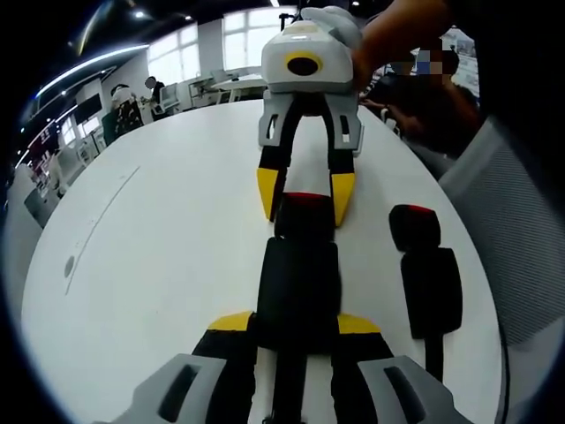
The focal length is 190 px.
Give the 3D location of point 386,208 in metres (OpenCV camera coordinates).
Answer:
(0.108, -0.019, 0.193)

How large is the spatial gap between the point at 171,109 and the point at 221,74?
6.047 feet

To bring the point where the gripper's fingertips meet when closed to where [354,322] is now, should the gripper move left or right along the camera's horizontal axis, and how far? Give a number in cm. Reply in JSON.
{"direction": "right", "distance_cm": 3.2}

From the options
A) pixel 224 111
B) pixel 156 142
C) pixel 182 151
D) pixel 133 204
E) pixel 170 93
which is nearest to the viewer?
pixel 133 204

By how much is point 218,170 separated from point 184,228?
10.7 cm

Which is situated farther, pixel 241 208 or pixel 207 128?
pixel 207 128

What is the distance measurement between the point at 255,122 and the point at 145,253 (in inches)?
13.98

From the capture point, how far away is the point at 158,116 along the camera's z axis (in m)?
2.38

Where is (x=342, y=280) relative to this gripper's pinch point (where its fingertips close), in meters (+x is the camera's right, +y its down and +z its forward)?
(0.037, -0.015, 0.026)

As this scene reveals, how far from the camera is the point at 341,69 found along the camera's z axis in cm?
10.5

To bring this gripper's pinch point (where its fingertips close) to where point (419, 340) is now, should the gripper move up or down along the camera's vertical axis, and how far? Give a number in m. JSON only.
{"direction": "down", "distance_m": 0.033}

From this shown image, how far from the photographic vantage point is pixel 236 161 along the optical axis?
0.26 metres

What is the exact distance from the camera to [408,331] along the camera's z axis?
10.8 cm

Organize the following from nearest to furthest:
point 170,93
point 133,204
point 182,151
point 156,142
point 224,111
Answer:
point 133,204 → point 182,151 → point 156,142 → point 224,111 → point 170,93

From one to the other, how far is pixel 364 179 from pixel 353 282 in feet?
0.47

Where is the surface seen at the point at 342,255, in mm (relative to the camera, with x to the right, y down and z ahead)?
(44, 26, 156)

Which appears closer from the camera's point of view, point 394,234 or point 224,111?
point 394,234

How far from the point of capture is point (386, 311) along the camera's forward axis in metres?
0.12

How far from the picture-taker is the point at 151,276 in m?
0.14

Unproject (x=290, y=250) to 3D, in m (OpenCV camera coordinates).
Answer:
(0.000, 0.016, 0.116)

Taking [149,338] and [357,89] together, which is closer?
[149,338]

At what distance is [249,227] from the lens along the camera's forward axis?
0.18m

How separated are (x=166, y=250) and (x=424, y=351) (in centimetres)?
25.1

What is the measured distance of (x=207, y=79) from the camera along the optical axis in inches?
106.13

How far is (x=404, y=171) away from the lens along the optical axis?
0.25m

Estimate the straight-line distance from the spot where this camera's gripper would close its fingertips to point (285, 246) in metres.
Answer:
0.05

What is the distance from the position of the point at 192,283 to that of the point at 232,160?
19.2 cm
